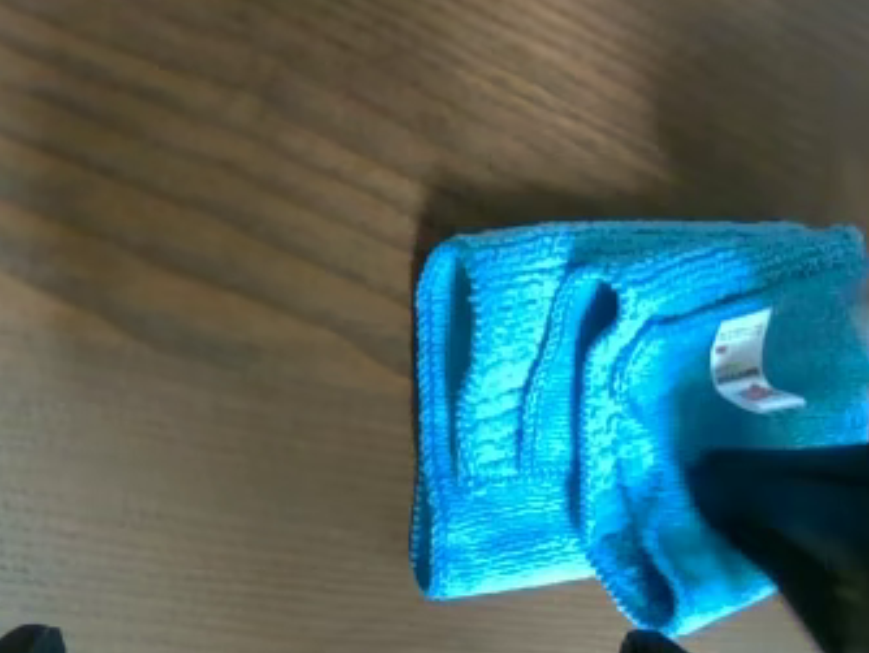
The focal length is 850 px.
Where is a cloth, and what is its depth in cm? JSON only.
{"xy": [571, 310], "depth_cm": 22.9}
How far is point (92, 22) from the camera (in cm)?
20.0
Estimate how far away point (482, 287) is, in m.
0.226
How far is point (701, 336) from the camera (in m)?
0.232
